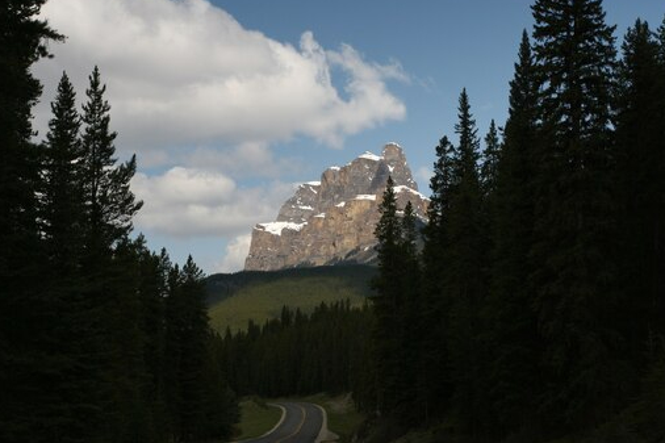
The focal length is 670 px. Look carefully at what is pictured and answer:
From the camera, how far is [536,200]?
2995 centimetres

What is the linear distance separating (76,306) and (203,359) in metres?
47.1

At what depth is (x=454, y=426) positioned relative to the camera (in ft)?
133

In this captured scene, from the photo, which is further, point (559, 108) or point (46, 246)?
point (559, 108)

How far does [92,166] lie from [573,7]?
23.9 metres

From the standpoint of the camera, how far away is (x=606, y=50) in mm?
27801

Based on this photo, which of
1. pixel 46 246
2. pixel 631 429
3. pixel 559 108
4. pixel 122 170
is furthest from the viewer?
pixel 122 170

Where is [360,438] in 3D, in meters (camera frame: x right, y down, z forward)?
(2.45, 18.88, 57.86)

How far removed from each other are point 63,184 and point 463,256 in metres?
27.7

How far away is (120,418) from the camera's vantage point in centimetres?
2962

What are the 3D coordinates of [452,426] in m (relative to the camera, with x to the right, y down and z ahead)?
(7.31, 12.48, 40.65)

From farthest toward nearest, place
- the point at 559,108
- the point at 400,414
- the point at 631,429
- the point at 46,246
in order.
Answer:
the point at 400,414, the point at 559,108, the point at 631,429, the point at 46,246

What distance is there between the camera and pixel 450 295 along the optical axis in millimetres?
44099

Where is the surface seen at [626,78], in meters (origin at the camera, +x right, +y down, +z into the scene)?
(14.15, -6.90, 32.80)

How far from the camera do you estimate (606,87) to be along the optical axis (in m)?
28.1

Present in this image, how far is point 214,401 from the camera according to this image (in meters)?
71.3

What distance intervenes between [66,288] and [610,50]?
2384cm

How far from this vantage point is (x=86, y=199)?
3090 cm

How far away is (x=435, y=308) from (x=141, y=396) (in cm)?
2089

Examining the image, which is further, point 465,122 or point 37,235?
point 465,122

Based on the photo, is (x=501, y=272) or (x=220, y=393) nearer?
(x=501, y=272)

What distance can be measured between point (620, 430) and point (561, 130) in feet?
39.1

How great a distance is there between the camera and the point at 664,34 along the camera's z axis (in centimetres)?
4406
